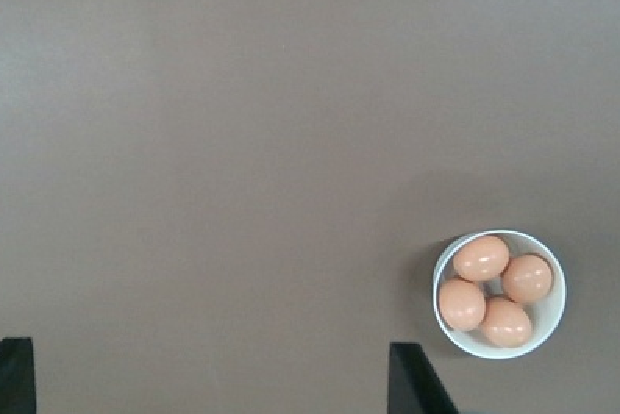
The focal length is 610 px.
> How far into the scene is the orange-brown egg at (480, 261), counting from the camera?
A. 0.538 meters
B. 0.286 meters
A.
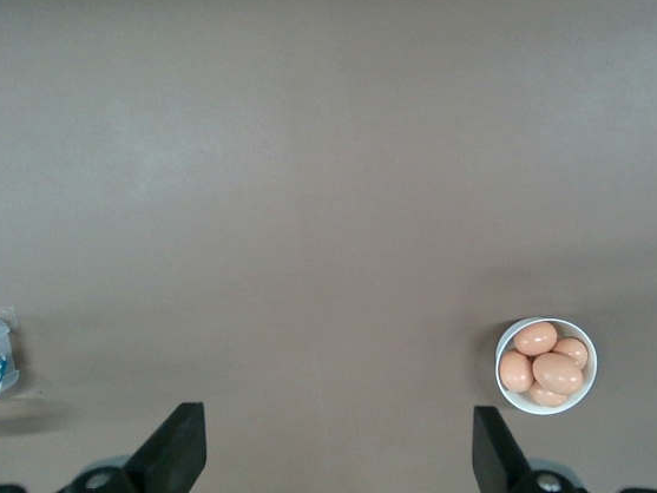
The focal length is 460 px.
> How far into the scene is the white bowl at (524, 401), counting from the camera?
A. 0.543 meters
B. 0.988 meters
A.
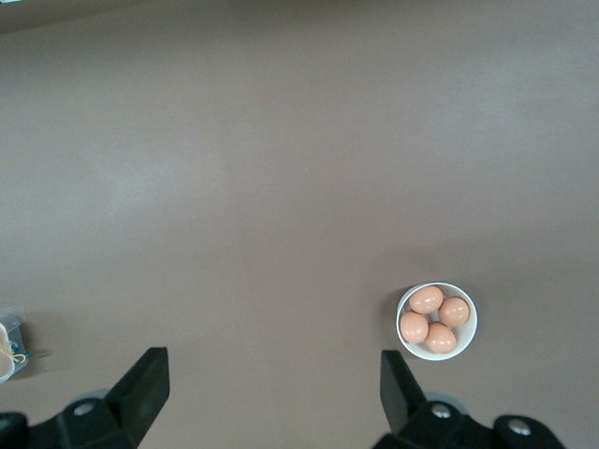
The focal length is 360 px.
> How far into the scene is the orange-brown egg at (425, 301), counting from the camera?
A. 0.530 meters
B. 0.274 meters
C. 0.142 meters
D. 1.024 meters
A.
